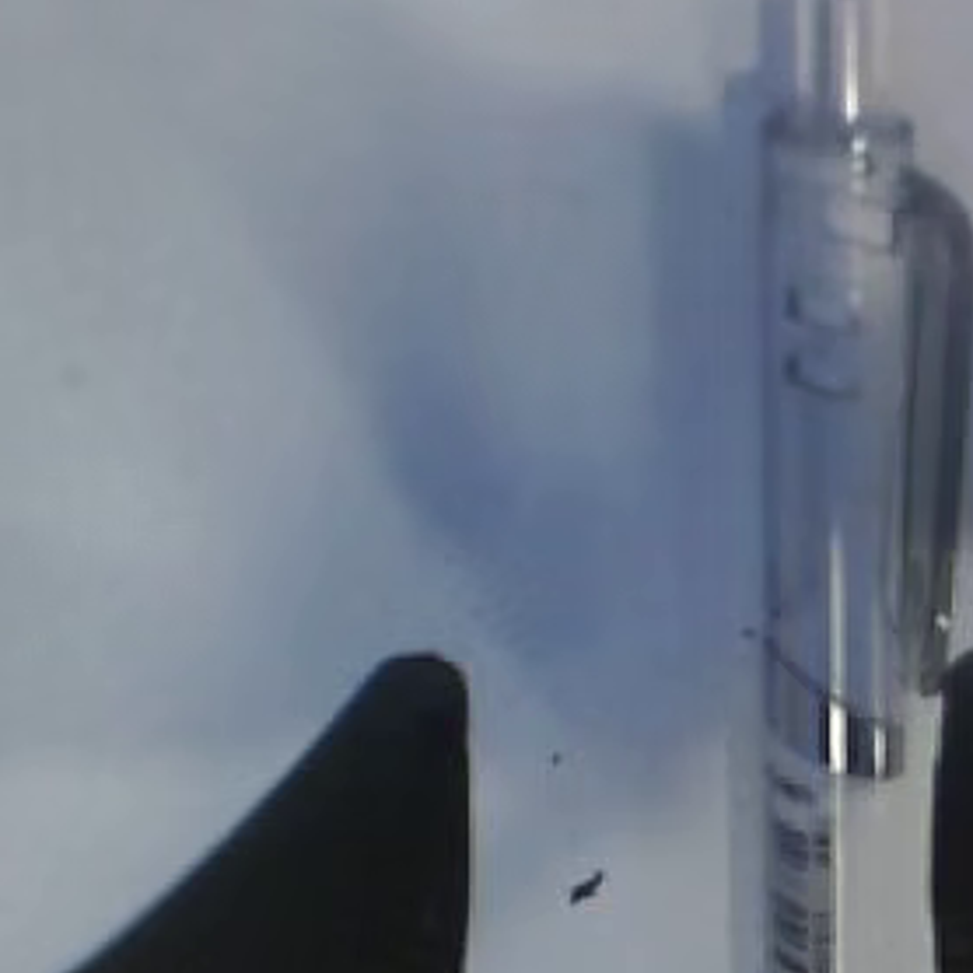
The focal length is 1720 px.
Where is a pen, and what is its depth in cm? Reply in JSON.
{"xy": [866, 243], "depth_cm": 11.7}
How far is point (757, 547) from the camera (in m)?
0.134
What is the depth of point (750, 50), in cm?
12.0
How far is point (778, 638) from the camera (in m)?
0.130
